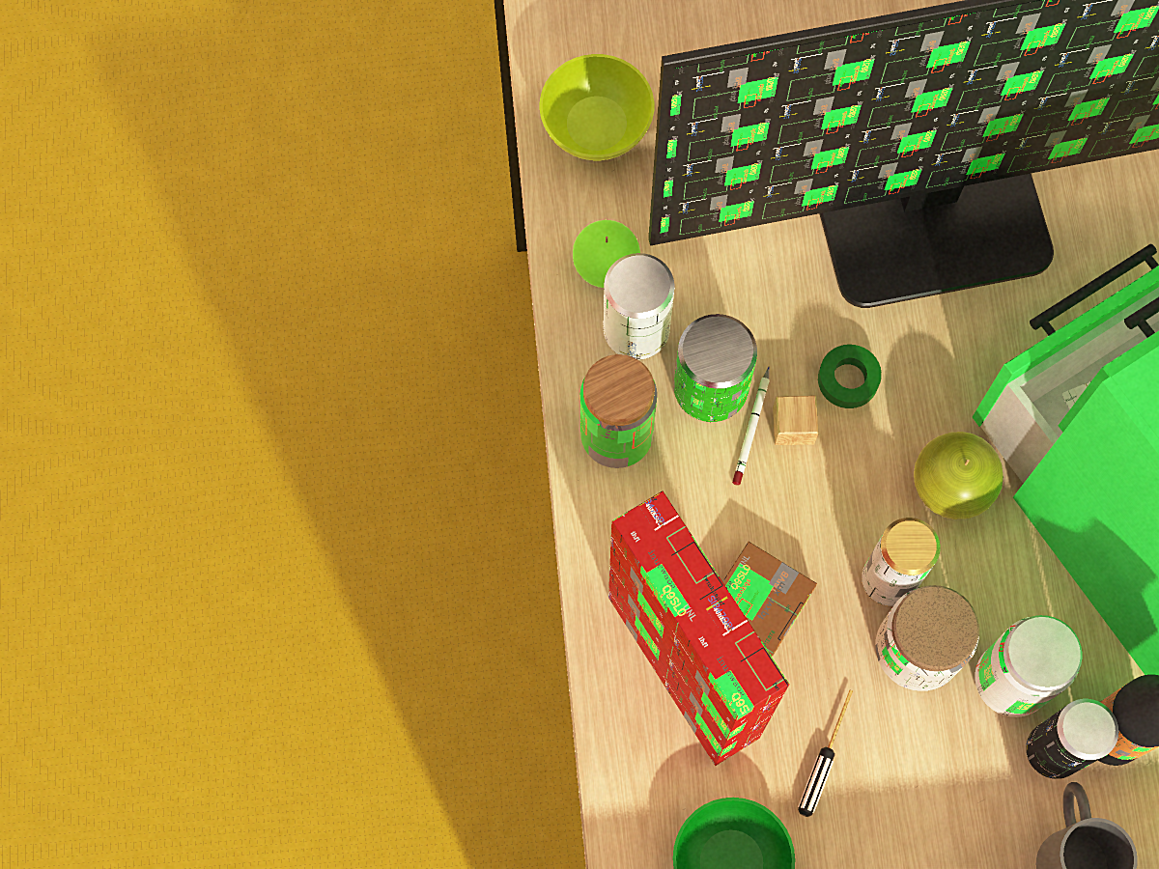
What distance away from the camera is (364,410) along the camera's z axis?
2806 millimetres

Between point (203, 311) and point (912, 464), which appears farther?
point (203, 311)

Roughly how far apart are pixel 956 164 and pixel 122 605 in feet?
4.695

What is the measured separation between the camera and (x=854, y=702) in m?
1.805

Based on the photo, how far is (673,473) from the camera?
1.874 m

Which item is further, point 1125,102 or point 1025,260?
point 1025,260

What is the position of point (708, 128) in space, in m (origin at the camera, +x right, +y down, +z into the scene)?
(0.110, -0.261, 1.648)

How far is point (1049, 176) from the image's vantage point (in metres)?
1.967

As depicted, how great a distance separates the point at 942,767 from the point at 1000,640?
151 mm

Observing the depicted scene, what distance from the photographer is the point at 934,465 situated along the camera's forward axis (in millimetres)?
1803

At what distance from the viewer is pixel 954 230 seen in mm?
1939

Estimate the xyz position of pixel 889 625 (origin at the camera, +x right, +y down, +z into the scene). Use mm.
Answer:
(280, 173, 1744)

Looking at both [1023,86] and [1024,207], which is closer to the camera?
[1023,86]

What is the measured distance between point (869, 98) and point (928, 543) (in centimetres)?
39.4

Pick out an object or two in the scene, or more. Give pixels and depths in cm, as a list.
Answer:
- can (714, 367): 179.0 cm
- jar (927, 637): 172.2 cm

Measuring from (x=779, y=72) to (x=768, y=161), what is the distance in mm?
169

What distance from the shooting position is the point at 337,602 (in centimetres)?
272.0

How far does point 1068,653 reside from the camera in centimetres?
168.1
